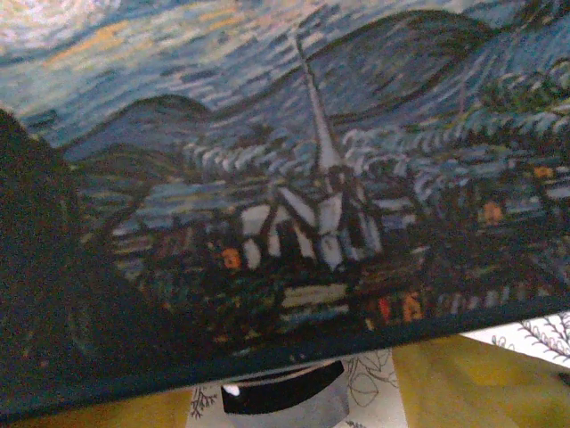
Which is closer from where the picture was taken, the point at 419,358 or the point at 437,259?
the point at 437,259

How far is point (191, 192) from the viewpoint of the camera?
48 millimetres

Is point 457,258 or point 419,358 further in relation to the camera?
point 419,358

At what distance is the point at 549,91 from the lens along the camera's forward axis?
0.177 ft

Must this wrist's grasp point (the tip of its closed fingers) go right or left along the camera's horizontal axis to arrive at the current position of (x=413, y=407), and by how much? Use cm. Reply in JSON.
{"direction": "right", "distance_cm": 2.6}

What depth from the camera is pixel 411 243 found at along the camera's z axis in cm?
4.8

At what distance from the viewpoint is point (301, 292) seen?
1.83 inches

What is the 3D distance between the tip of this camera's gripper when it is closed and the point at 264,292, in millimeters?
53

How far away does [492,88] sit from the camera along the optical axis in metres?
0.054

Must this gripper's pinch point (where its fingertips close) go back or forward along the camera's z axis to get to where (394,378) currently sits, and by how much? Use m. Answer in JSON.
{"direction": "forward", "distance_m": 0.019}

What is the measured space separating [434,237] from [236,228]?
0.091 feet

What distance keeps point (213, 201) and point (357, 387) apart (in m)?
0.092

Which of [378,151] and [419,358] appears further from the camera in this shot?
[419,358]

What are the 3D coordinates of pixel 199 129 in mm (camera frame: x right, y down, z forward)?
(-13, -12, 51)

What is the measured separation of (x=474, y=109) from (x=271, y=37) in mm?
34

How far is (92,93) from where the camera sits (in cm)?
5.2

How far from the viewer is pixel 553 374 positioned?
2.47 inches

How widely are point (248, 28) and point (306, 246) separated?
3.5 cm

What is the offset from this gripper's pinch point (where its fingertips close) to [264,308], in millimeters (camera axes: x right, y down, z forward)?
(-5, -22, -48)

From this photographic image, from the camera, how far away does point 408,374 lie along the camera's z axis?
0.256 feet

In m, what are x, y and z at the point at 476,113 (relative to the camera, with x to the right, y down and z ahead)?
(0.029, -0.016, 0.053)

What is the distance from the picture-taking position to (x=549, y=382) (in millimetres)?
60

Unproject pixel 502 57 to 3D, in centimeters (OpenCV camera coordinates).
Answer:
(3.5, -2.5, 5.5)

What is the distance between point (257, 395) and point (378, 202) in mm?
60

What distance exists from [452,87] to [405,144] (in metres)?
0.013
